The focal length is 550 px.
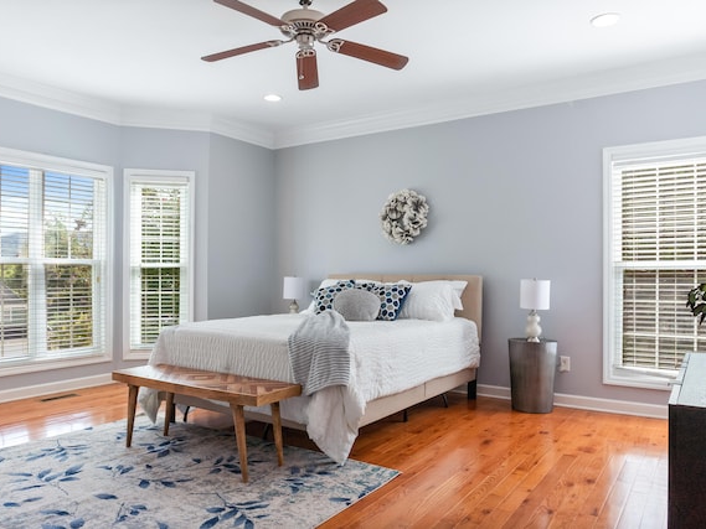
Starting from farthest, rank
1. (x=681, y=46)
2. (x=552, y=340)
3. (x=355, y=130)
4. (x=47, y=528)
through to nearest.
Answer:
(x=355, y=130) > (x=552, y=340) > (x=681, y=46) > (x=47, y=528)

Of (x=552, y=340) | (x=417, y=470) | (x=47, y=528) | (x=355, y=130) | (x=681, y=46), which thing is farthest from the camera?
(x=355, y=130)

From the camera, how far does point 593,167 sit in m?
4.30

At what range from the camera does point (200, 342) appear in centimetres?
351

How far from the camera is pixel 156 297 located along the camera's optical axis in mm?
5395

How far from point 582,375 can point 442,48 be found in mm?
2727

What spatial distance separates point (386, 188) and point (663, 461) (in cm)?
330

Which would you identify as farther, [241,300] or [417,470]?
[241,300]

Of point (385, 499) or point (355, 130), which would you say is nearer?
point (385, 499)

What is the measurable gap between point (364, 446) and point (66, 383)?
3027 mm

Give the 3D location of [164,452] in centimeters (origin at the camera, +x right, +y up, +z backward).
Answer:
(-108, -108, -316)

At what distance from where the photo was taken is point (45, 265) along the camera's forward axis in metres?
4.79

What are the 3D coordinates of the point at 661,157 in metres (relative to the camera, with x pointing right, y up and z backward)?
(2.29, 0.79, -4.04)

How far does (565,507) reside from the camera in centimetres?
246

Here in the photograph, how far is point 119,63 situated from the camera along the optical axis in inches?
162

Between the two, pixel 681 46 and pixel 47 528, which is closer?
pixel 47 528

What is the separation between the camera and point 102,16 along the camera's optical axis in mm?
3334

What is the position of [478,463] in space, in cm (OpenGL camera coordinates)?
(70, -111, -303)

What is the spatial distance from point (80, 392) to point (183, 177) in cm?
219

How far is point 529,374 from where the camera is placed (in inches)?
163

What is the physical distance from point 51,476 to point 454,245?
3502 millimetres

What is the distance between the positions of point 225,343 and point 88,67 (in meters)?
2.48

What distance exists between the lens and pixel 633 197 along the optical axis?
4.19m
